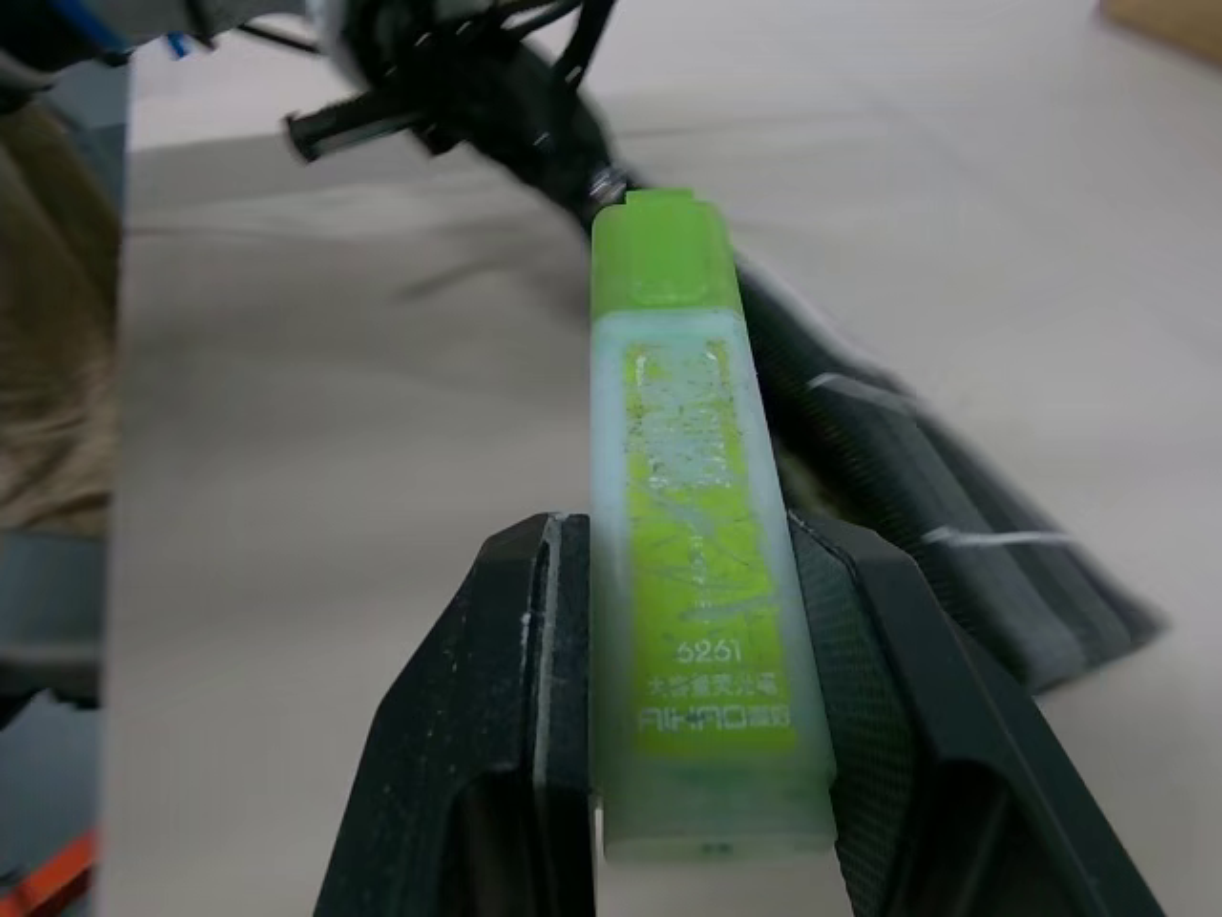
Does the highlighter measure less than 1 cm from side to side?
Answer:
No
